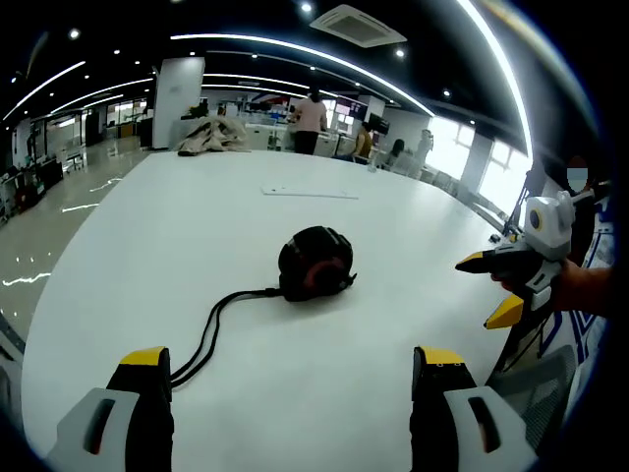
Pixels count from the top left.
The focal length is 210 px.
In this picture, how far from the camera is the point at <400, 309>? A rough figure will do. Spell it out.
eleven inches
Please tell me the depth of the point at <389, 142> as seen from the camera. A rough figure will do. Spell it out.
two hundred twenty-nine inches
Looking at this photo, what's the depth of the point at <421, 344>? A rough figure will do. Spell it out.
nine inches
